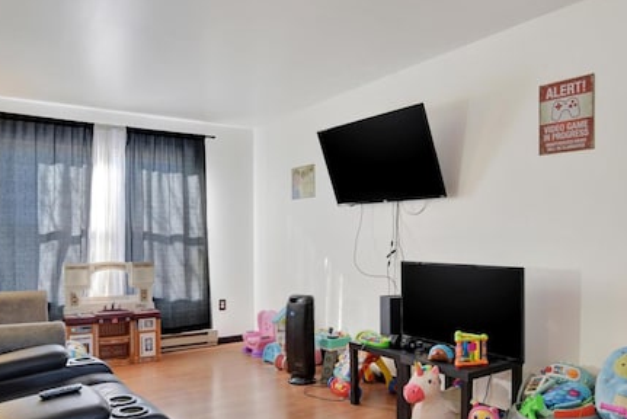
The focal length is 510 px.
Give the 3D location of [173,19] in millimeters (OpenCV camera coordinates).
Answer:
(-825, -1113, 3029)

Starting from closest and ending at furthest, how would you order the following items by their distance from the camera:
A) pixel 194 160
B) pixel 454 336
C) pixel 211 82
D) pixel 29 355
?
pixel 29 355 → pixel 454 336 → pixel 211 82 → pixel 194 160

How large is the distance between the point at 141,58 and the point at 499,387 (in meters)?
3.33

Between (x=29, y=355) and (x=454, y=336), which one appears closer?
(x=29, y=355)

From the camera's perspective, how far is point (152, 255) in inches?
209

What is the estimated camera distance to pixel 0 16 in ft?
9.73

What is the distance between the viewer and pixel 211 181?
578cm

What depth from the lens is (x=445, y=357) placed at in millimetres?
2980

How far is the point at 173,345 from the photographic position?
17.5 feet

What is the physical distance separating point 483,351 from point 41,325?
107 inches

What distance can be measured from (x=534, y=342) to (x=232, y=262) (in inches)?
144

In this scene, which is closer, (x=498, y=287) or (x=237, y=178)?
(x=498, y=287)

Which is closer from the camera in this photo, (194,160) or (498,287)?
(498,287)

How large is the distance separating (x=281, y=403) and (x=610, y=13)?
3.15m

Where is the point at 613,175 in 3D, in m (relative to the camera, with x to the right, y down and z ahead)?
(1.57, -0.18, 2.71)

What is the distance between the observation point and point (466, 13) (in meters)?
3.01

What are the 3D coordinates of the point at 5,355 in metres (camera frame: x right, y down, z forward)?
(-1.66, 0.79, 2.65)

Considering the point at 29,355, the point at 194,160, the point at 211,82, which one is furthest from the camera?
the point at 194,160

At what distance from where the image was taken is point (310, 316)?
413 centimetres

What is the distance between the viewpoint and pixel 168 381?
4.16 m

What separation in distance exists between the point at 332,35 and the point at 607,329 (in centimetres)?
234

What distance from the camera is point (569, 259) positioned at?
9.41 ft

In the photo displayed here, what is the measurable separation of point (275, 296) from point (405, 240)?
7.00 feet
